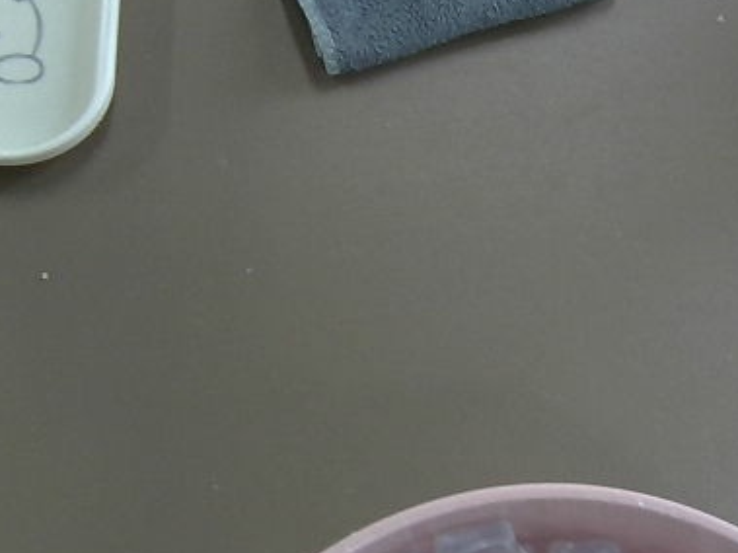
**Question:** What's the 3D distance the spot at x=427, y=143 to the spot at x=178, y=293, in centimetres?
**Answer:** The spot at x=427, y=143 and the spot at x=178, y=293 are 10.7cm apart.

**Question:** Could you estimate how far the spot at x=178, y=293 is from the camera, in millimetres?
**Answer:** The depth of the spot at x=178, y=293 is 329mm.

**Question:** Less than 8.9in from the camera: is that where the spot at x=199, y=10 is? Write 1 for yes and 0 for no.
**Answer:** 0

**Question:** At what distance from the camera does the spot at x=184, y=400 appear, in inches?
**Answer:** The range from the camera to the spot at x=184, y=400 is 12.5in.

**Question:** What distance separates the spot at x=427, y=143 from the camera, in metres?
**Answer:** The range from the camera to the spot at x=427, y=143 is 0.342m.

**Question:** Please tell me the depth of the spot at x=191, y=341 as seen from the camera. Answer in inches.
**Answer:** The distance between the lens and the spot at x=191, y=341 is 12.7in.

